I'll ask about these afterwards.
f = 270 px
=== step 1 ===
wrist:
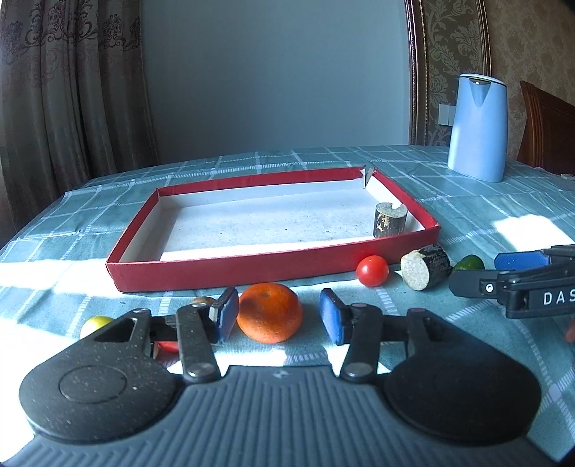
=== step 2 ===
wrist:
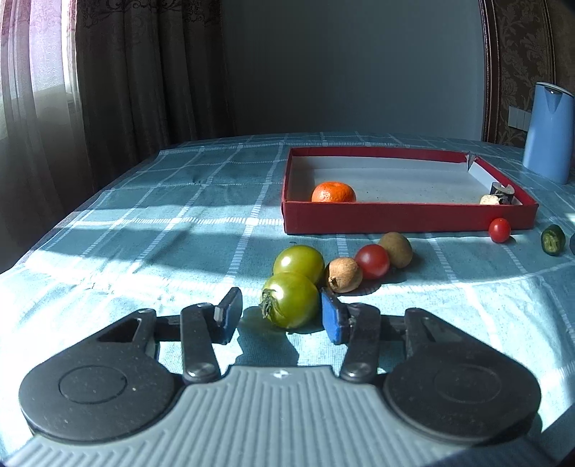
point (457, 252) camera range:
20.7 centimeters.
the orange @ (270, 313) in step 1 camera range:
15.9 centimeters.
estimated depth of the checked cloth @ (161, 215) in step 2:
29.9 centimeters.
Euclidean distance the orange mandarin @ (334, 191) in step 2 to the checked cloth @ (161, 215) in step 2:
19.9 centimeters.
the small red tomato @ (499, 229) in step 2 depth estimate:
20.3 centimeters.
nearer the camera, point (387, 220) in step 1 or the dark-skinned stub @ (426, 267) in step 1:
The dark-skinned stub @ (426, 267) in step 1.
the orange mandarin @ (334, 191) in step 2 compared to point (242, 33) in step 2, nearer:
The orange mandarin @ (334, 191) in step 2.
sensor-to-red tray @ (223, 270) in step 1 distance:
20.8 centimeters.
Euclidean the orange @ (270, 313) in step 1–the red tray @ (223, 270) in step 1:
6.5 centimeters.
